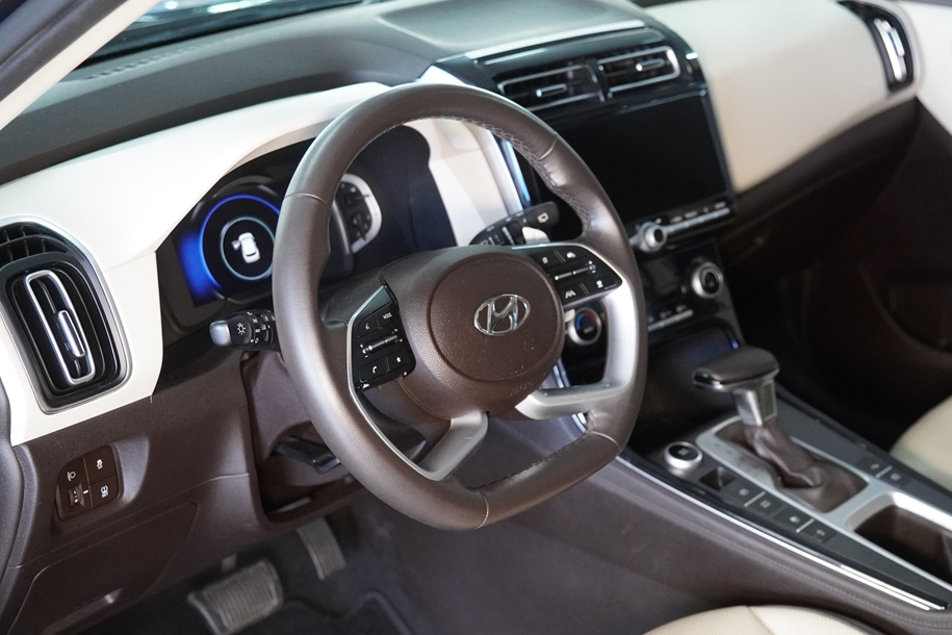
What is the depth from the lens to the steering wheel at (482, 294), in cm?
110.8
